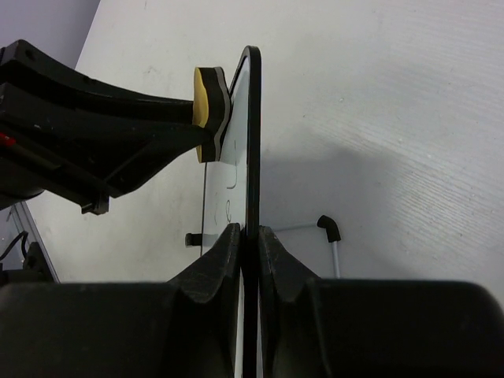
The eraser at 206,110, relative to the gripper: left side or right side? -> left
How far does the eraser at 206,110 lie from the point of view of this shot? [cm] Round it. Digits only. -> 19
